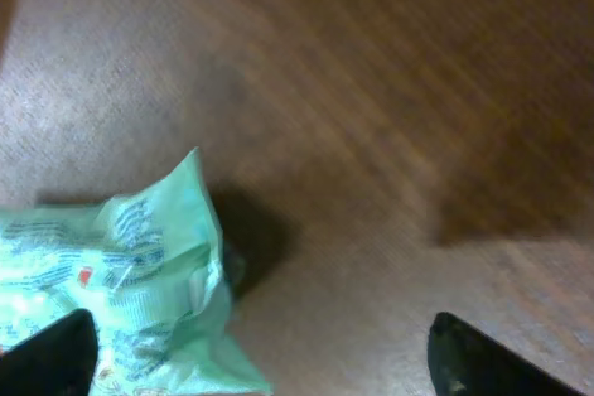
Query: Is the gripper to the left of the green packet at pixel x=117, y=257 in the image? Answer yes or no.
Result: No
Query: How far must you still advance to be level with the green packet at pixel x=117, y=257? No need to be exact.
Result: Around 2 cm
